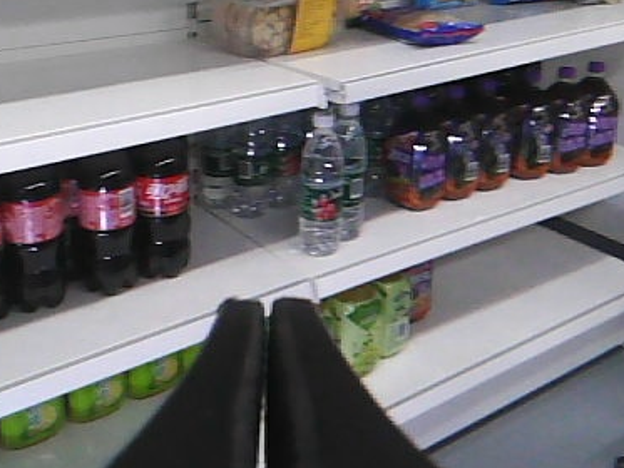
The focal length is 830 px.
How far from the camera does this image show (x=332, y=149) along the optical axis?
1.206m

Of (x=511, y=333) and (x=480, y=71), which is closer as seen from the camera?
(x=480, y=71)

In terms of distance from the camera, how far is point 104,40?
1209 mm

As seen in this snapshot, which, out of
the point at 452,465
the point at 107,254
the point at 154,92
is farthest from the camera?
the point at 452,465

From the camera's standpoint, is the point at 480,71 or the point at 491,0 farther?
the point at 491,0

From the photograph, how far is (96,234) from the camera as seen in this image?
1.092 metres

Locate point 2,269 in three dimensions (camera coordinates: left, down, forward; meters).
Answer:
(0.397, 0.047, 1.054)

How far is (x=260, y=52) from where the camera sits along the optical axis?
1.177m

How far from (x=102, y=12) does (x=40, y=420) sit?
0.602 m

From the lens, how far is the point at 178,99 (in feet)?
3.280

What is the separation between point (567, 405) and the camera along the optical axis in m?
1.675

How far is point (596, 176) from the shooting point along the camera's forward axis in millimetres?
1618

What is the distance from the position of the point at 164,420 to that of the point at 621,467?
1540 mm

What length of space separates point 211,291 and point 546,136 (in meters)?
0.739

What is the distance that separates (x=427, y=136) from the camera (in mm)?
1385

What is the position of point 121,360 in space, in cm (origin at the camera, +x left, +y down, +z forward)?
(23.7, 15.6, 103.8)

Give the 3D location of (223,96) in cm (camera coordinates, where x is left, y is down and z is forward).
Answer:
(11.1, -17.2, 101.7)

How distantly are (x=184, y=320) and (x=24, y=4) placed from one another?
1.633 feet

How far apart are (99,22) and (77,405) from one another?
57.1 centimetres

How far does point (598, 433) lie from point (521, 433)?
143 millimetres

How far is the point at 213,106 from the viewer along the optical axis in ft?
3.237

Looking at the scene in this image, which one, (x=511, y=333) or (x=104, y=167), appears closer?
(x=104, y=167)

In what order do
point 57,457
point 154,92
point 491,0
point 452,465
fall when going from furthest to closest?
1. point 491,0
2. point 452,465
3. point 57,457
4. point 154,92
